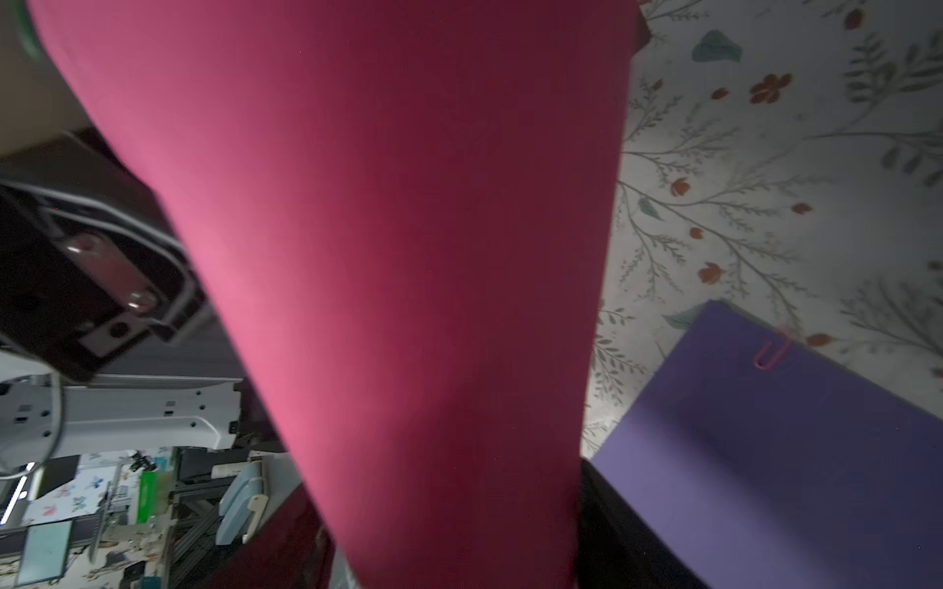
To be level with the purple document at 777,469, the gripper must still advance four centimetres.
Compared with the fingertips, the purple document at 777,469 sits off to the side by fifteen centimetres right.
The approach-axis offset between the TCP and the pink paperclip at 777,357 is seven centimetres.
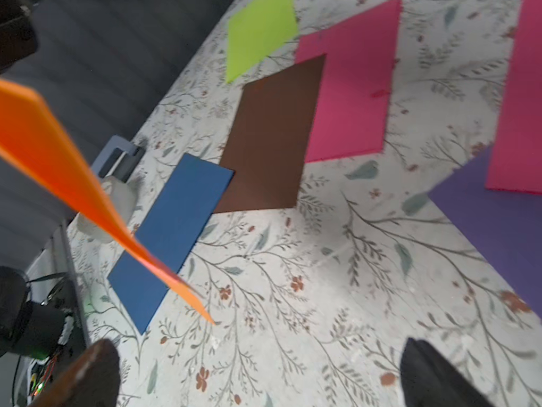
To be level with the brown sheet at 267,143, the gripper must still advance thirty-five centimetres.
